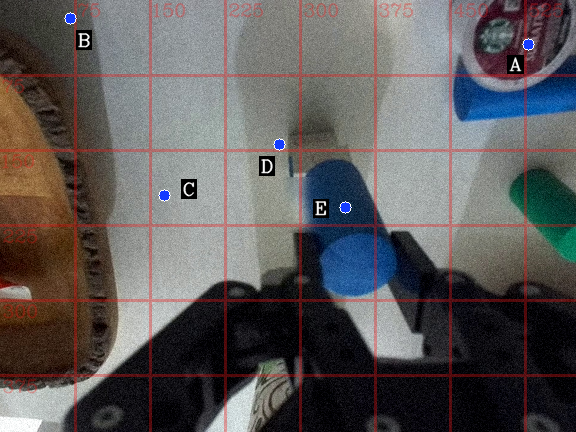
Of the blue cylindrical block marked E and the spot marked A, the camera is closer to the blue cylindrical block marked E.
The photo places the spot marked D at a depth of 27.0 centimetres.
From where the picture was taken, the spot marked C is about 28.8 centimetres away.
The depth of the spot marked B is 23.1 centimetres.
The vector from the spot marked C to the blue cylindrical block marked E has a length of 15.8 centimetres.
